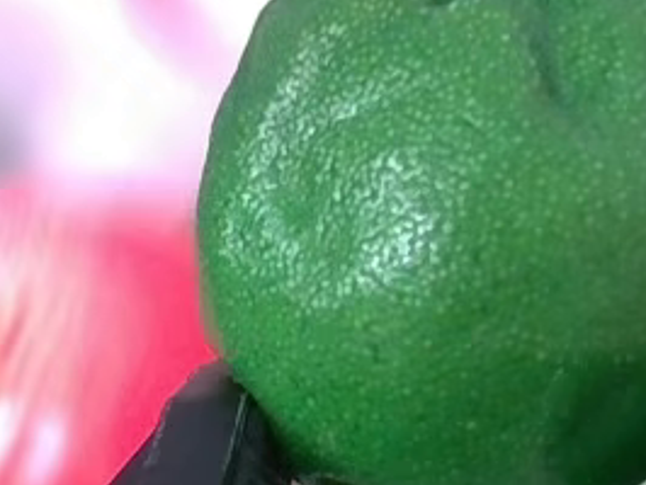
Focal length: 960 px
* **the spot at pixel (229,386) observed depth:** 8.3 cm.
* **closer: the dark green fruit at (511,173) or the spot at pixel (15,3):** The dark green fruit at (511,173).
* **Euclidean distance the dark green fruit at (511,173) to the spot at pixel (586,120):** 0.7 cm.
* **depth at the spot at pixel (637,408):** 7.2 cm.
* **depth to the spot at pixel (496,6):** 7.4 cm.
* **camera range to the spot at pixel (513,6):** 7.4 cm.
